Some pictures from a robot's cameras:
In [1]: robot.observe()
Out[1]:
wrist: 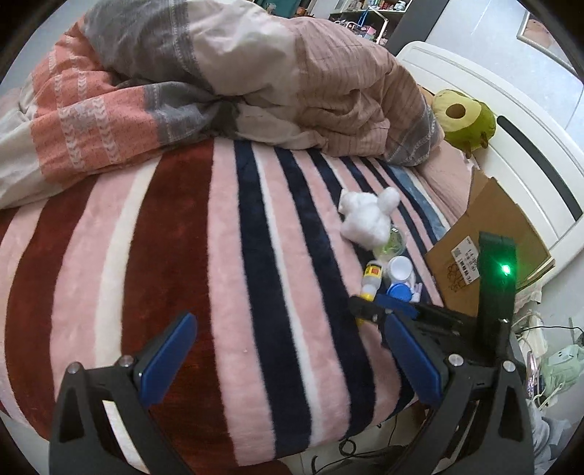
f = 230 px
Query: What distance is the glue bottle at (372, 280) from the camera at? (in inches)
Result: 9.0
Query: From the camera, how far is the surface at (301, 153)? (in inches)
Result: 14.8
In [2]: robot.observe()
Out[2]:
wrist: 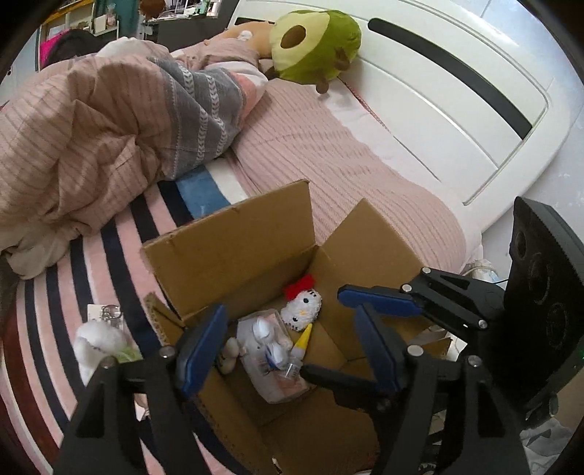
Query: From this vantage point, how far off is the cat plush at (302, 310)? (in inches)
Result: 10.1
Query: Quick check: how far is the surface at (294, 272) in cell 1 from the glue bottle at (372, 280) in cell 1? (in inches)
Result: 3.5
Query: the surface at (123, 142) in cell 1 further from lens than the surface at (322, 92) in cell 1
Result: No.
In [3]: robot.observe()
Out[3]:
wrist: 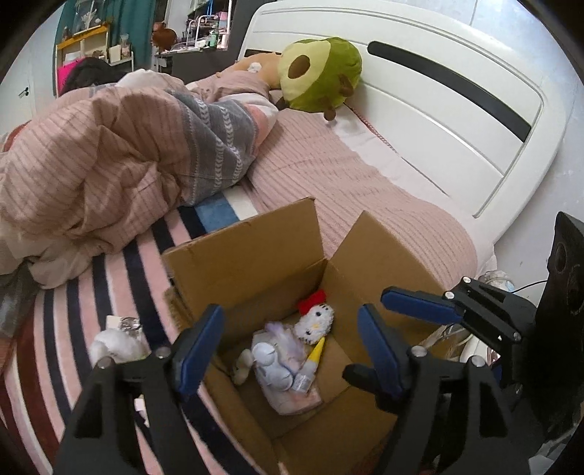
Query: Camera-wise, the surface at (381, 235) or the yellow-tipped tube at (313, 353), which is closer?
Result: surface at (381, 235)
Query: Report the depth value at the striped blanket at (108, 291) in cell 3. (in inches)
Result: 10.3
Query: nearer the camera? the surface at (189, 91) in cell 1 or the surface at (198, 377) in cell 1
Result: surface at (198, 377) in cell 1
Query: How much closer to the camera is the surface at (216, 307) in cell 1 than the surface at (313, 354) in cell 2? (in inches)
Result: 3.9
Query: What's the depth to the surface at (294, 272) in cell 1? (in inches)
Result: 8.4
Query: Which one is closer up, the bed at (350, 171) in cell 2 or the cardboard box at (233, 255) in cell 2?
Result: cardboard box
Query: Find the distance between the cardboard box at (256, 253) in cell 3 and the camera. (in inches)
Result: 7.6
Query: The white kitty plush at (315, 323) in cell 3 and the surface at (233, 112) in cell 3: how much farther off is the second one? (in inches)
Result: 3.2
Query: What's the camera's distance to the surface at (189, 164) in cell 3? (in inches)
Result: 14.0
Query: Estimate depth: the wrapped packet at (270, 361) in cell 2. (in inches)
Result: 8.7
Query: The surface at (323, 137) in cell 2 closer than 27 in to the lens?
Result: Yes.
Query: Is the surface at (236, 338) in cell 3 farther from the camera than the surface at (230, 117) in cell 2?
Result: No.
